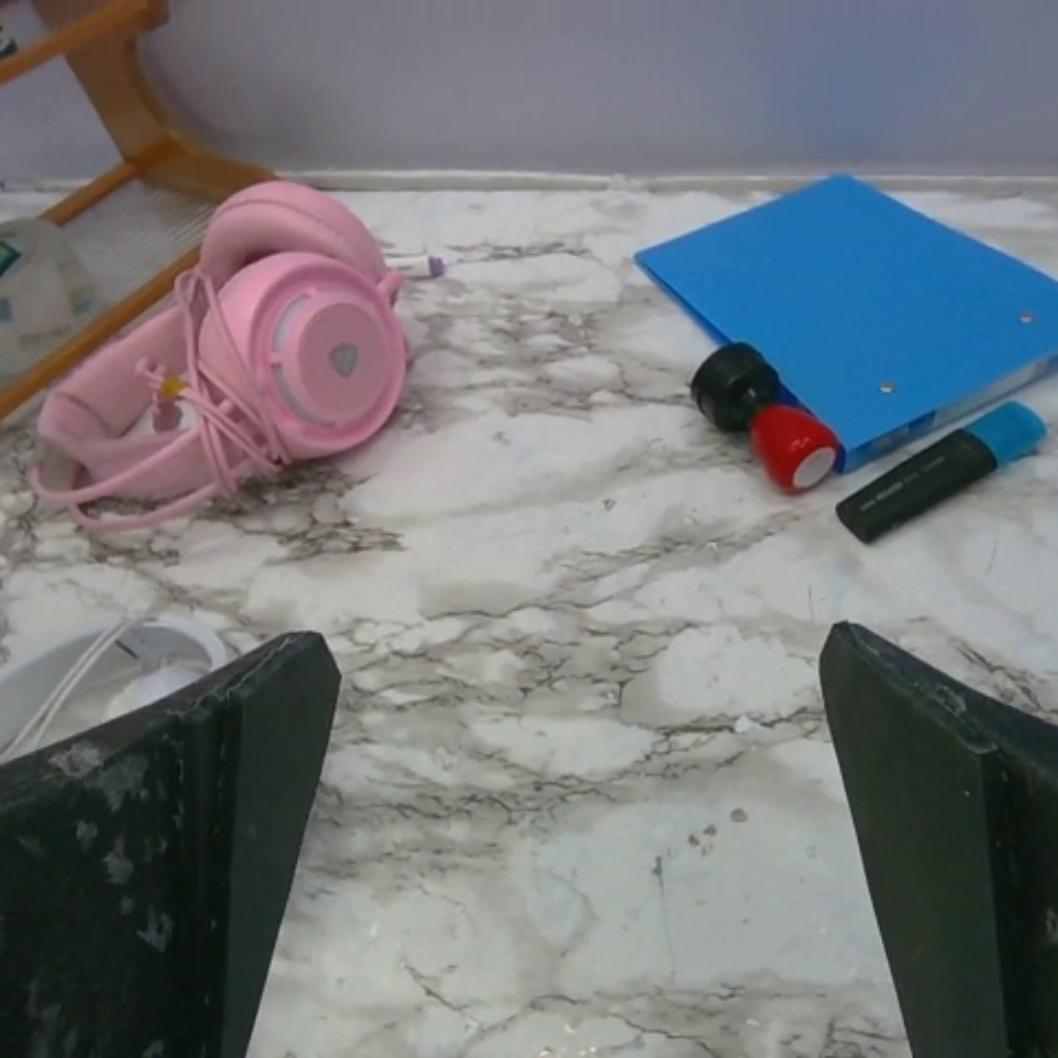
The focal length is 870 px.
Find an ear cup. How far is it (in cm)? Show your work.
Location: (270, 219)
Endpoints: (205, 234), (368, 231)
Apparent size = √((368 - 205)² + (234 - 231)²) = 163 px
Actual size ≈ 8.9 cm
Distance from the camera = focal length × actual size / apparent size = 870 × 8.9 / 163 = 47.5 cm
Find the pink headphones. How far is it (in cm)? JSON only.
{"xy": [278, 347], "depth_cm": 41.3}
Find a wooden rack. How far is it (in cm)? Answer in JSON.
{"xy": [157, 142], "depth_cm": 66.1}
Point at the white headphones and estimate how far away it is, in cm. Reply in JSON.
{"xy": [1, 726], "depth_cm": 39.3}
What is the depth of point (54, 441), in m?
0.446
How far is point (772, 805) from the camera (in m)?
0.324
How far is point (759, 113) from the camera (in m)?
0.571
